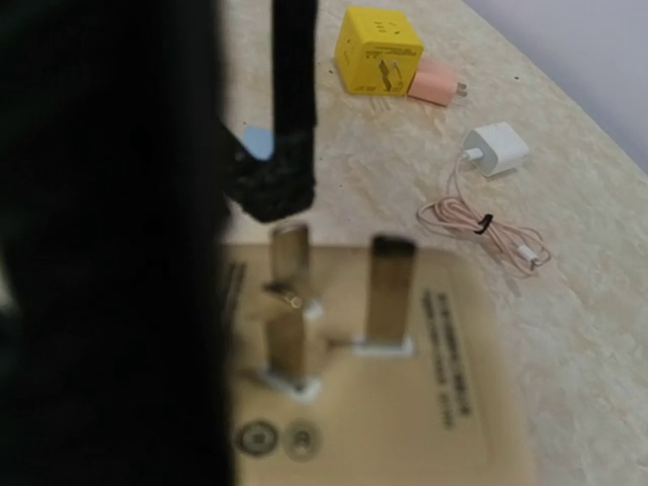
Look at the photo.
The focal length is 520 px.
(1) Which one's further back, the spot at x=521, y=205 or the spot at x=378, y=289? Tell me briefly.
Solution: Probably the spot at x=521, y=205.
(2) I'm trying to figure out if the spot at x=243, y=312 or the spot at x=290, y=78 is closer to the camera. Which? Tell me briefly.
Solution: the spot at x=243, y=312
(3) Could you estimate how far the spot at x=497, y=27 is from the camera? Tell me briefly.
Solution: Somewhere near 25.0 in.
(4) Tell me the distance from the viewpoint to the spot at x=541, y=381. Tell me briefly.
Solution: It's about 13.2 in away.
